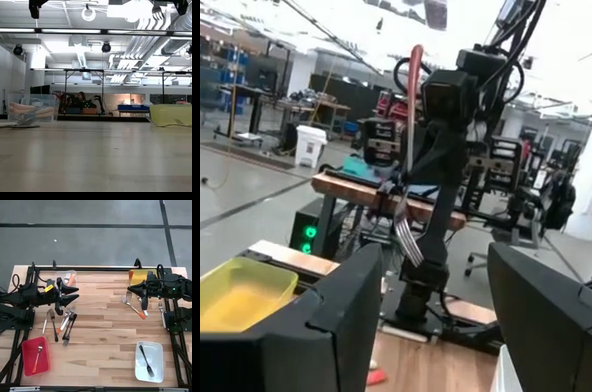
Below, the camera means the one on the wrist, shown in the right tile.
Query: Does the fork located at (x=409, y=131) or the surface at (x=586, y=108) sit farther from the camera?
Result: surface at (x=586, y=108)
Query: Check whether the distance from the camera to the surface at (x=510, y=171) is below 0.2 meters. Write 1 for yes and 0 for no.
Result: 0
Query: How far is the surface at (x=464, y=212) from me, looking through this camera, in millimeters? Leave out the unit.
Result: 1875
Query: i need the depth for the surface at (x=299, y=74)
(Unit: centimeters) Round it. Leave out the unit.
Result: 569
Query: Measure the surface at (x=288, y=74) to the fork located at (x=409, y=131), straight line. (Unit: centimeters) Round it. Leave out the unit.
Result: 586
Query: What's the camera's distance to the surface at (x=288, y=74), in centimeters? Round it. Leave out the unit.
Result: 567
